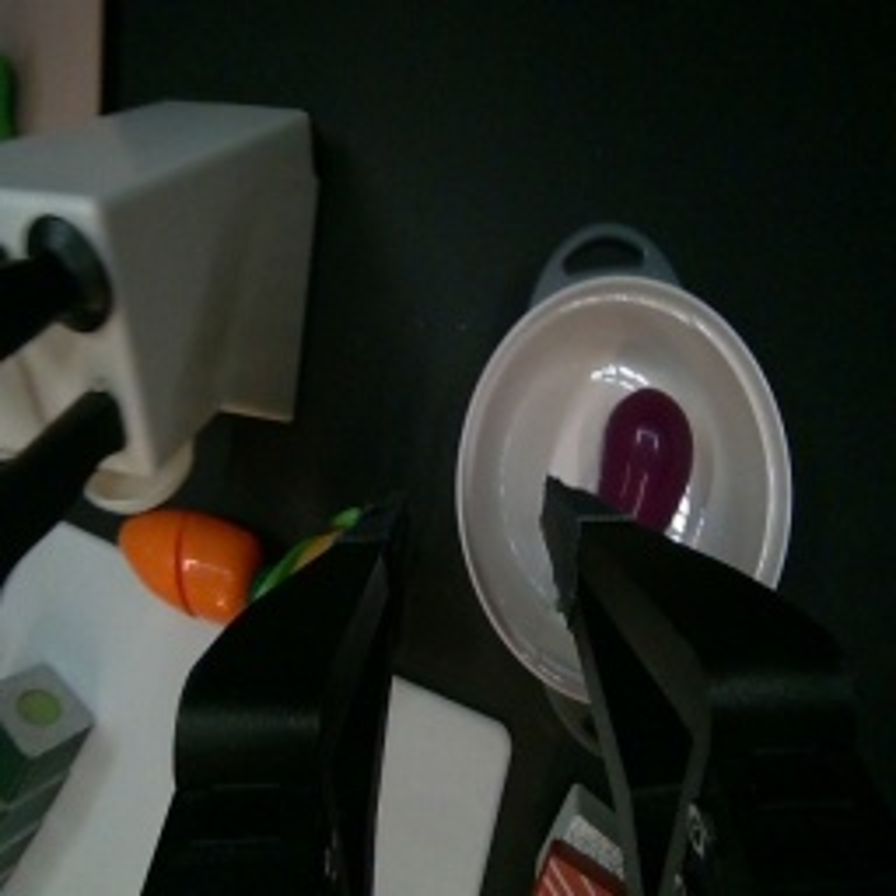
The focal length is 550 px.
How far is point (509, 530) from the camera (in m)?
0.230
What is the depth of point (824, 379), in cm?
22.5
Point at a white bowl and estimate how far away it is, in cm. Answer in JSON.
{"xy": [526, 425], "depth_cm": 23.5}
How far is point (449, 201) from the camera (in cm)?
25.4
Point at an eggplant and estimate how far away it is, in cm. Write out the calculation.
Location: (645, 453)
Edges: (608, 444), (691, 471)
Span in the image = sqrt((691 - 608)**2 + (471 - 444)**2) = 87 px
True span ~ 3.2 cm
Distance from the camera = focal length * true span / span in the image = 550 * 3.2 / 87 = 20.2 cm
